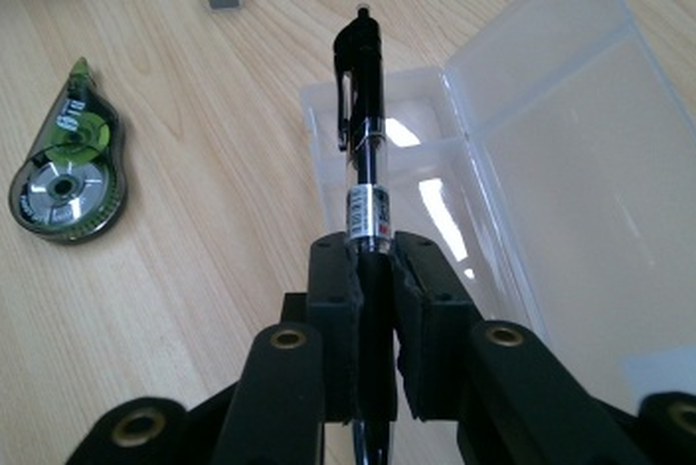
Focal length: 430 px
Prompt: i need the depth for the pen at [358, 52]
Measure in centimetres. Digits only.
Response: 12.3

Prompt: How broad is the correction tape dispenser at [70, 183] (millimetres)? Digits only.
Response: 49

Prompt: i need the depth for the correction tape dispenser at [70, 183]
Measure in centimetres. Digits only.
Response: 19.6

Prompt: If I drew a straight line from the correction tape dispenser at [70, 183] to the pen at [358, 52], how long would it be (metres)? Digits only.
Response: 0.150

